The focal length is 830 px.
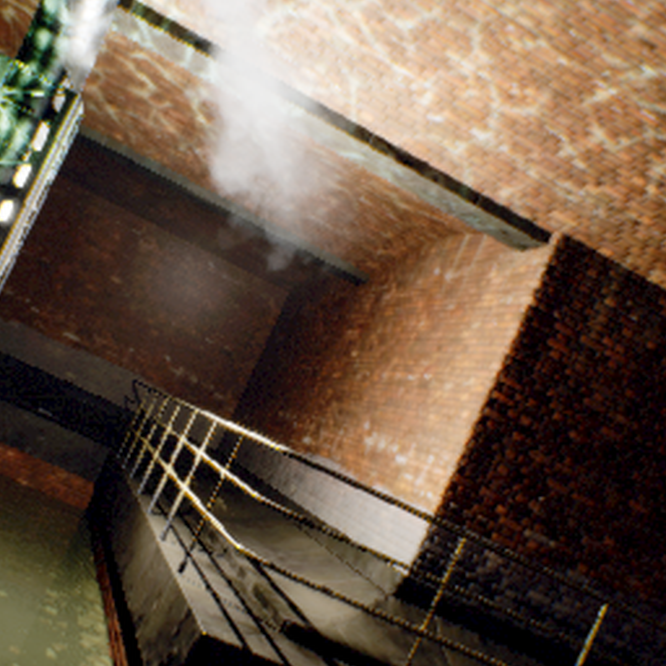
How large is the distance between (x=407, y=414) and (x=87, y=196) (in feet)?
32.6

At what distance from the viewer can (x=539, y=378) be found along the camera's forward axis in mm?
8727

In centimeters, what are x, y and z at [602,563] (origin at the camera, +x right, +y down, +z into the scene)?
(271, 241, 893)

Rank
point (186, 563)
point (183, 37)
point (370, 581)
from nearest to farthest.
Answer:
1. point (186, 563)
2. point (183, 37)
3. point (370, 581)

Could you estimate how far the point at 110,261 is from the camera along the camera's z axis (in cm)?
1703

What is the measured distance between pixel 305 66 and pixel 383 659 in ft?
17.0

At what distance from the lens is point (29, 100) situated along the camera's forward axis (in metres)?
7.05

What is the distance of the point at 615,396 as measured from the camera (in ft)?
29.5

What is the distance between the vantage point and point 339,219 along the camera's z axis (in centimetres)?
1234

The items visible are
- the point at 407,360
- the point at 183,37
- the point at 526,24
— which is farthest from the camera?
the point at 407,360

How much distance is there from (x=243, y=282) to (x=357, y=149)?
32.1 feet

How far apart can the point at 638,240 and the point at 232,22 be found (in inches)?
172

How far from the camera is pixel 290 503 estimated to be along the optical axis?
11.7 m

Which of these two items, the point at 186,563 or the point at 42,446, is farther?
the point at 42,446

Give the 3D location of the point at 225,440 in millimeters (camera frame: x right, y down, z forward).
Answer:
(-2370, 2316, 17351)

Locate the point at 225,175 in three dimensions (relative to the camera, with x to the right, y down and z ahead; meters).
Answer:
(-1.66, -2.27, 12.24)

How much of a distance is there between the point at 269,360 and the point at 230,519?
21.0 ft

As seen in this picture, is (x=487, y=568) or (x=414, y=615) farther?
(x=487, y=568)

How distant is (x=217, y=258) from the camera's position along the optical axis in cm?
1776

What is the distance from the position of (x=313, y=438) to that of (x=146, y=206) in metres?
6.85

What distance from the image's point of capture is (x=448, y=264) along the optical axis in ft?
35.9

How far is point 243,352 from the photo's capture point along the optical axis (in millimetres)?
17914

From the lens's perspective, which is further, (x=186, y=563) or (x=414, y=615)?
(x=414, y=615)
